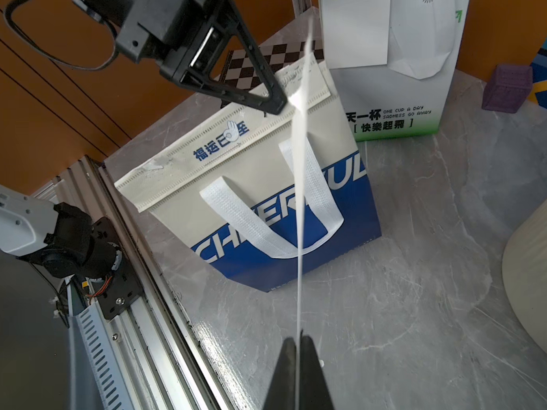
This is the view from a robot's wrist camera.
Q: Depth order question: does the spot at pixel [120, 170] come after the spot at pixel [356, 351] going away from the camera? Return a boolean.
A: true
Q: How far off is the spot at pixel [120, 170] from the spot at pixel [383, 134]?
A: 0.592 meters
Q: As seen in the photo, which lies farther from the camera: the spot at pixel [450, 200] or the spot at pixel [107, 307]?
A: the spot at pixel [107, 307]
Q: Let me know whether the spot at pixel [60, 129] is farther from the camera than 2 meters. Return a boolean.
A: false
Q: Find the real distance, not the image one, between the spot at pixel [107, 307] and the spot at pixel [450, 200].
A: 0.608 meters
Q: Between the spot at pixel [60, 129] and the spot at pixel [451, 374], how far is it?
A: 0.858 meters
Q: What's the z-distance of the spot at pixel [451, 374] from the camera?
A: 0.322 meters
